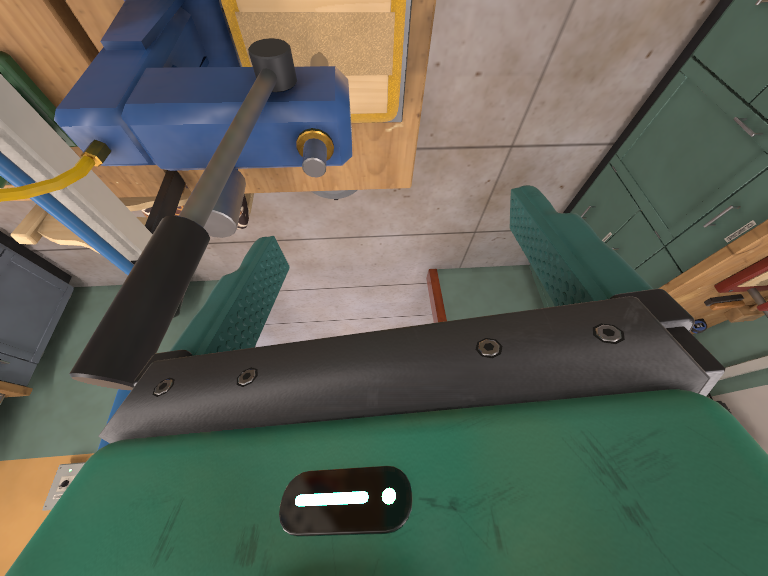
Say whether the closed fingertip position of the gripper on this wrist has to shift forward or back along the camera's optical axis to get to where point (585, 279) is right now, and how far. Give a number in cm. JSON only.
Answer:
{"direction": "back", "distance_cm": 6.5}

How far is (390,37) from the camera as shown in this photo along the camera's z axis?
0.401m

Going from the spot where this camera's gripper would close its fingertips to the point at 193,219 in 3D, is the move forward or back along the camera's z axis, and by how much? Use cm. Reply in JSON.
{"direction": "forward", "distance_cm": 3.2}

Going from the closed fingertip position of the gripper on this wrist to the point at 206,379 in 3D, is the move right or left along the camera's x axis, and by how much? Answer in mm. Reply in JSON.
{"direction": "left", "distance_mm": 42}

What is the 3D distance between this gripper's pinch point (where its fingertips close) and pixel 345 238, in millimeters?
2081

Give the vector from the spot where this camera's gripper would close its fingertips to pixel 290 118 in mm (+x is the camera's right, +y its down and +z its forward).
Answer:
(-87, -126, 133)

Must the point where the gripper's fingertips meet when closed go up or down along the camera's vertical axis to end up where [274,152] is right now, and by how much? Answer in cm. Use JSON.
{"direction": "up", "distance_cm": 10.7}

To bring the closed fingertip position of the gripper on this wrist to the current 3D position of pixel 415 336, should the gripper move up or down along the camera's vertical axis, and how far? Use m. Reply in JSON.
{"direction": "down", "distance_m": 0.037}

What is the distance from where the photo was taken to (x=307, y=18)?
0.378m

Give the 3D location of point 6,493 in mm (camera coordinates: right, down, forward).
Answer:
(-2152, 1172, 1779)

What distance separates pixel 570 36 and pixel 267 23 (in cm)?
138.8

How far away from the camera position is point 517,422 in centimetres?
4.7

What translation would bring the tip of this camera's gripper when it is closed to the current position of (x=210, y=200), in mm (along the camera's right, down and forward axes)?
(-110, -27, 43)

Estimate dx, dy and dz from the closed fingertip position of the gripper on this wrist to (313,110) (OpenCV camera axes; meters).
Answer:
(-0.067, -0.134, 0.132)

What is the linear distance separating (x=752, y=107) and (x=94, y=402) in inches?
139.35

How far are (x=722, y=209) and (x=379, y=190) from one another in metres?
1.468

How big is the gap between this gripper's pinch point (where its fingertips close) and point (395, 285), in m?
2.663

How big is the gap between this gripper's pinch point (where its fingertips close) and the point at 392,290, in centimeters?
273.8

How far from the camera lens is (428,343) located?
0.063m

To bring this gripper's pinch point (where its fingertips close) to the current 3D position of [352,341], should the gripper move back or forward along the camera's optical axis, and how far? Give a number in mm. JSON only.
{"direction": "back", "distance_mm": 82}
